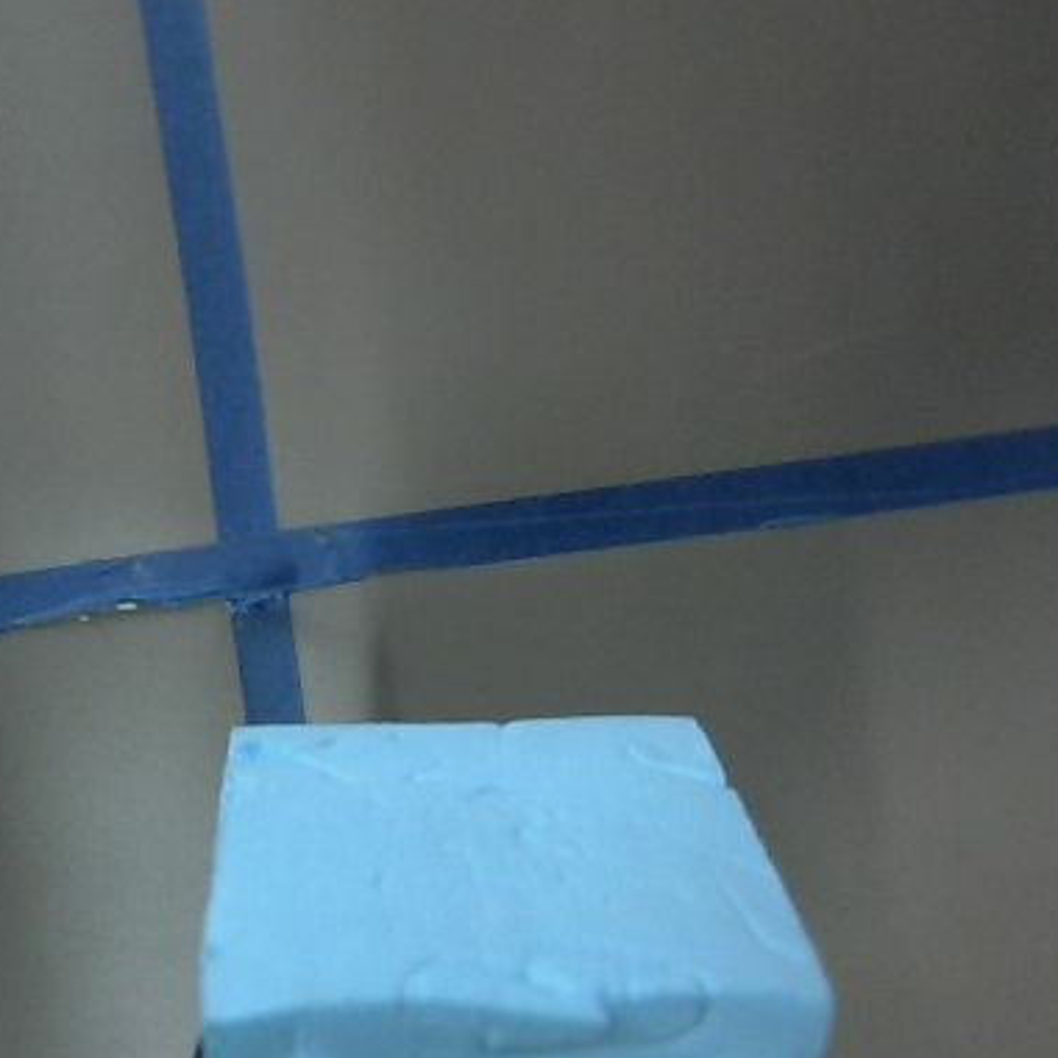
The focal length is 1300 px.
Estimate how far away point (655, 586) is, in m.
0.211
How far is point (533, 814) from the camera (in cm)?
14.9
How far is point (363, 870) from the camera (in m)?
0.138
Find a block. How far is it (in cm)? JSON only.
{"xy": [522, 1003], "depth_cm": 12.2}
